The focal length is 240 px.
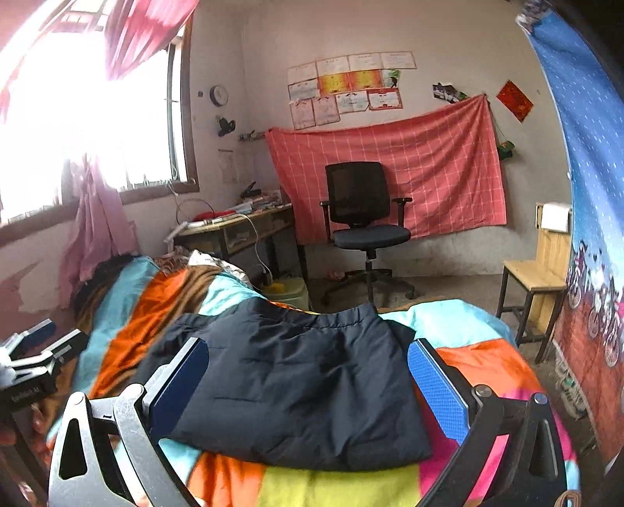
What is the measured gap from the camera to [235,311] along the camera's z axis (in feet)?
1.391

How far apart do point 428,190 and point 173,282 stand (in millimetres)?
1772

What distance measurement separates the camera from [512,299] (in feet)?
4.074

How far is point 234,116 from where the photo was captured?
163.4 centimetres

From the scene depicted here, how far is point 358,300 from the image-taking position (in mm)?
1671

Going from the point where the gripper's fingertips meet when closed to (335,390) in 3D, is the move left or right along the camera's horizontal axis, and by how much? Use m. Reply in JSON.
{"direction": "right", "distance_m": 0.037}

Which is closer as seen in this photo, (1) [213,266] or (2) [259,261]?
(1) [213,266]

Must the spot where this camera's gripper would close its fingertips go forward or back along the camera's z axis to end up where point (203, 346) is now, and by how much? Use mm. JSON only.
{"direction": "back", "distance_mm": 24}

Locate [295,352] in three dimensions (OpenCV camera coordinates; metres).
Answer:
(-0.018, 0.122, 0.346)

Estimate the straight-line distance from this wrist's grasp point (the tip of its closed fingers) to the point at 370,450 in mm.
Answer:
212

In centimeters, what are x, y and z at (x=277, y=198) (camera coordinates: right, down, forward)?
(-24.5, -57.7, 186.3)

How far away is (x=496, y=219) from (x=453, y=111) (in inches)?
36.45

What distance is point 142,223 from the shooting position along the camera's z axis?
3.231 feet

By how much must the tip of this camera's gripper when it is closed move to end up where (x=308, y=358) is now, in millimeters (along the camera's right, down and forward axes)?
(0, 91, 207)

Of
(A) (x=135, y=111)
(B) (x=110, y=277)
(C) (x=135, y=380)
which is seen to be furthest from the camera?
(A) (x=135, y=111)

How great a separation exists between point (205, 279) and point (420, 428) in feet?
2.451

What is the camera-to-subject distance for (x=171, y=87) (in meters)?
1.058

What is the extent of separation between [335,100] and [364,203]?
93.4cm

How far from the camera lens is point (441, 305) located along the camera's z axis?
1.864ft

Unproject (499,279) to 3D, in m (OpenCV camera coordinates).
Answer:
(1.604, 0.070, 1.540)

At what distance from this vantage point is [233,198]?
1715mm

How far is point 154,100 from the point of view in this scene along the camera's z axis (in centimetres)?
98.9

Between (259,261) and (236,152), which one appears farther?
(259,261)

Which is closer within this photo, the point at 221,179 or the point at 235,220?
the point at 235,220

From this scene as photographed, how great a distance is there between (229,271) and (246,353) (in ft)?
2.157

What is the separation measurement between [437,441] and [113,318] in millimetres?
903

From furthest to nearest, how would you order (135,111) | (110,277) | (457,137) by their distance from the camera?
(457,137), (135,111), (110,277)
